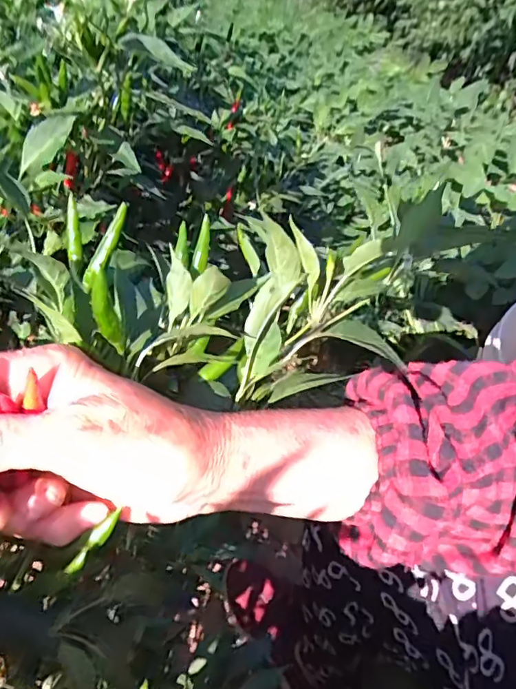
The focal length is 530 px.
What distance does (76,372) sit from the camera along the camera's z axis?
212 mm

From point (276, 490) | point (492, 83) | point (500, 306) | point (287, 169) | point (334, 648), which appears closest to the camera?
point (276, 490)

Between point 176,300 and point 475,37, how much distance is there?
6.282ft

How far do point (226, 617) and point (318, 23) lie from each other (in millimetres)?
1992

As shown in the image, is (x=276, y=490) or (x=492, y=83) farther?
(x=492, y=83)

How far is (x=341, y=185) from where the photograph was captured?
41.77 inches

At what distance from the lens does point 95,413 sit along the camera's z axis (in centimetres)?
19.7

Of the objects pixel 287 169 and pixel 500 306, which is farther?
pixel 500 306

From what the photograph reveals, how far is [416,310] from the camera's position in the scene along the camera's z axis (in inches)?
34.56

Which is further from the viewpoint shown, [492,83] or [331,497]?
[492,83]

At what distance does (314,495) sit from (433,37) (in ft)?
6.984

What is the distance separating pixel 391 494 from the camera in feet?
0.795

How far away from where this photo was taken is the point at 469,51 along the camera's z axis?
5.938ft

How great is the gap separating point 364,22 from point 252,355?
2441 millimetres

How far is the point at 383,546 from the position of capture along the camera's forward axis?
25.0 centimetres

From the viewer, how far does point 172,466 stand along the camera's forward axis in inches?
8.16

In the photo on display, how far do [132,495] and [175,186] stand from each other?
609mm

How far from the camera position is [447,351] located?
848 millimetres

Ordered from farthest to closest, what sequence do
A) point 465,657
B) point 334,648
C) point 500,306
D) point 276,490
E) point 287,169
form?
point 500,306, point 287,169, point 334,648, point 465,657, point 276,490

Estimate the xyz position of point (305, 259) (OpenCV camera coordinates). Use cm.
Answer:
(2.3, -4.2, 25.9)

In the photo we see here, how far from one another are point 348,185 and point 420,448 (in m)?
0.914

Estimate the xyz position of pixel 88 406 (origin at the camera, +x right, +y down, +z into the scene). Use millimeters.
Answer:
(-63, 23, 198)

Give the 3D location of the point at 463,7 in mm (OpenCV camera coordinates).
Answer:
(642, -1053, 1658)
